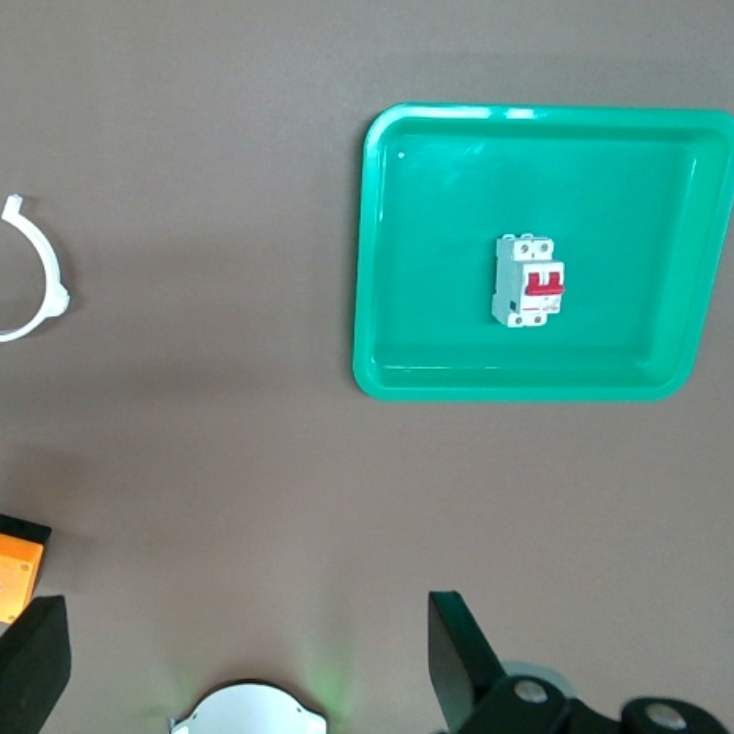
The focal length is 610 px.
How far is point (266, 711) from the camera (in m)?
0.700
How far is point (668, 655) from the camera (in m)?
0.737
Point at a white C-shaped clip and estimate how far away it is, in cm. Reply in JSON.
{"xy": [57, 299], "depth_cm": 55.3}
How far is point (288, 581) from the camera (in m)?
0.682
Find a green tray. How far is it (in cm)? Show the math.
Position in the image: (630, 189)
Opposite edges: (359, 249), (718, 260)
Apparent span = sqrt((718 - 359)^2 + (260 - 249)^2) = 359 px
True span ≈ 33.0 cm
Depth = focal length * true span / apparent span = 610 * 33.0 / 359 = 56.1 cm
